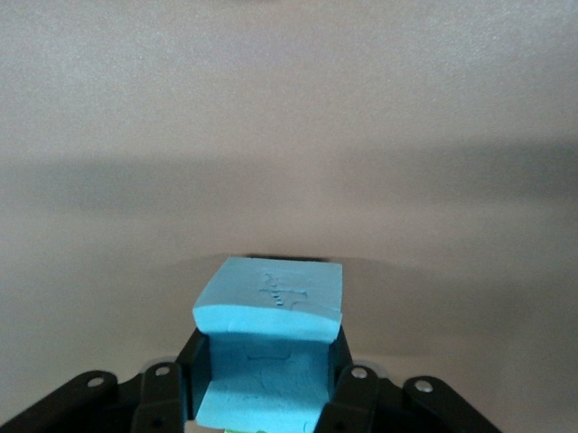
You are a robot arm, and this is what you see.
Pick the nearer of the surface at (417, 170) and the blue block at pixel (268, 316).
blue block at pixel (268, 316)

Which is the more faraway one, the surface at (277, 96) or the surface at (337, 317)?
surface at (277, 96)

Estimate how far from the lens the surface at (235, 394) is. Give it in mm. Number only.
142

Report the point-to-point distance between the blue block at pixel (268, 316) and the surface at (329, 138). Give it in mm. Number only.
95

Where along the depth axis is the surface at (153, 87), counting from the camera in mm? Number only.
177

